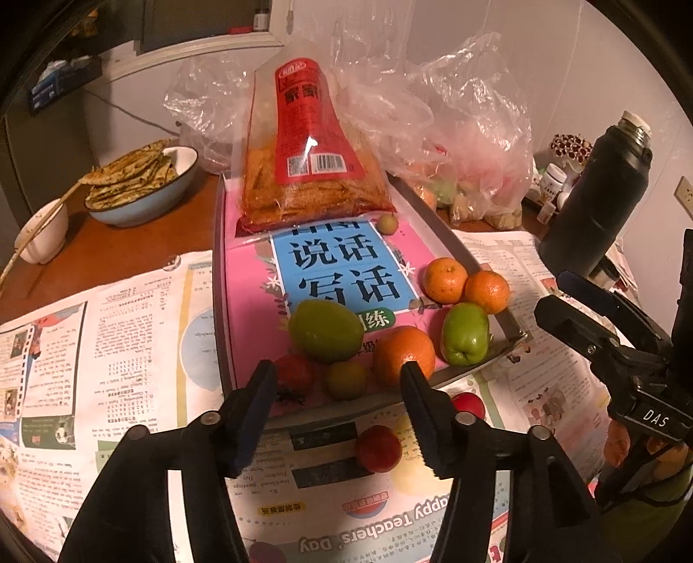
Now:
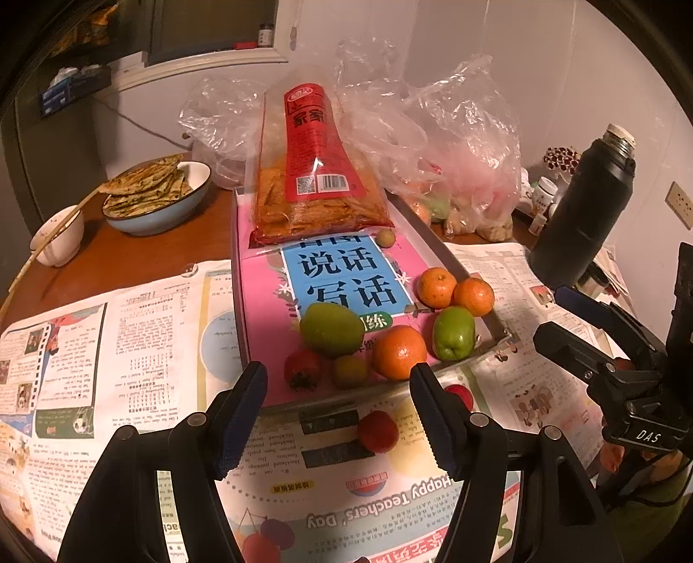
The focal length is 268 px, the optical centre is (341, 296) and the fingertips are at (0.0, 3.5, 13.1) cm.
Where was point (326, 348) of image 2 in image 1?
[319, 352]
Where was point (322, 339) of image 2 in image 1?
[315, 340]
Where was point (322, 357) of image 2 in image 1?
[314, 363]
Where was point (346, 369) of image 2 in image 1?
[343, 376]
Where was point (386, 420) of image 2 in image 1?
[388, 435]
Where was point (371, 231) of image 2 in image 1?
[371, 216]
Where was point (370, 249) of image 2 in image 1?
[370, 236]
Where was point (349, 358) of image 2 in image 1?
[346, 363]
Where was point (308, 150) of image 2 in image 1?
[300, 128]
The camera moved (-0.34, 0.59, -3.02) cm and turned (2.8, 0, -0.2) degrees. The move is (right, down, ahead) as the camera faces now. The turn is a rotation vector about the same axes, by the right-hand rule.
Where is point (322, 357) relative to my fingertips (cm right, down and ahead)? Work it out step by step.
Match in image 1: (314, 363)
Lens distortion: small
With the camera's turn undone = (314, 363) rotated by (-2.8, 0, 0.2) degrees = (313, 377)
Disparity in y = 377 - 357 = 20 px
Pixels from centre = 377 - 296 = 81 px
Depth = (focal length * move down - pixels from centre * move ahead) / disparity = (268 * 0.59 - 81 * (-3.02)) / 20 = (158.12 - (-244.62)) / 20 = 402.74 / 20 = 20.1 cm
Right of the camera = (x - centre x) * depth / focal length = (322 - 341) * 20.1 / 268 = -1.4 cm
Down from the camera = (y - centre y) * depth / focal length = (357 - 296) * 20.1 / 268 = 4.6 cm
Offset = (right, down, depth) - fingertips = (-1.4, 4.6, 20.1) - (0.0, 3.5, 13.1) = (-1.4, 1.1, 7.0) cm
Between the fingers? no
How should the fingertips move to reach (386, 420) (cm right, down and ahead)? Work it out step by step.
Match in image 1: (388, 435)
Lens distortion: too large to triangulate
Depth by eye: about 16.7 cm
Right of the camera: about 3.1 cm
Down from the camera: about 8.5 cm
Offset = (right, down, depth) - fingertips = (3.1, 8.5, 16.7) - (0.0, 3.5, 13.1) = (3.1, 5.0, 3.6) cm
Between the fingers? no
